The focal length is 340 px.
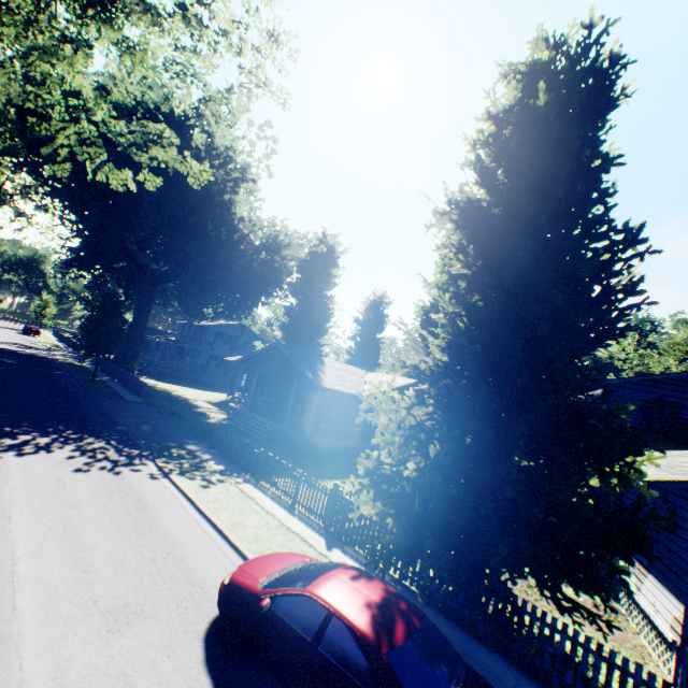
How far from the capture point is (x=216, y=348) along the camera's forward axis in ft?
169

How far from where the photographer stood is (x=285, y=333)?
37125mm

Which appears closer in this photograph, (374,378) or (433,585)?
(433,585)

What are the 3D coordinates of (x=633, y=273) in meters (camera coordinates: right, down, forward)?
(7.05, -1.71, 8.38)

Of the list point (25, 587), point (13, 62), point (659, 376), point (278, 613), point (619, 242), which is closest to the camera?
point (278, 613)

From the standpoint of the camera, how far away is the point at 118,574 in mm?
7109

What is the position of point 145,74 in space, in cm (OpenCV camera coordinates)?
(-469, -637, 814)

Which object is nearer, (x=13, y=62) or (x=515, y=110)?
(x=515, y=110)

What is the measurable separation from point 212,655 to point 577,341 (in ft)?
31.6

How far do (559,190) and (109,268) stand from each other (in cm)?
4493

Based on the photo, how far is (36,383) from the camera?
22953mm

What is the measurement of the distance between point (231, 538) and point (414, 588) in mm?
5198

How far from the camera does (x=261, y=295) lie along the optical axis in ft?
117

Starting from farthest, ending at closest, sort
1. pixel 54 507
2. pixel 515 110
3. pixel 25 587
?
1. pixel 54 507
2. pixel 515 110
3. pixel 25 587

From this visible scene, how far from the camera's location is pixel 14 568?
6582mm

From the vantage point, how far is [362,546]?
8.84 m

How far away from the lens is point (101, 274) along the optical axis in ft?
127

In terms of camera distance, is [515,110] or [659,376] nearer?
[515,110]

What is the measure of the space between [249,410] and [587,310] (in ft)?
81.9

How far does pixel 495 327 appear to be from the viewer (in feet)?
24.1

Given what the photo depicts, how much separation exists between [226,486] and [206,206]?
78.4 ft

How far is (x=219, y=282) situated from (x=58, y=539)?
3088cm

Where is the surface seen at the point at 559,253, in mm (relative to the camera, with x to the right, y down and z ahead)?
(5047, -2127, 8055)
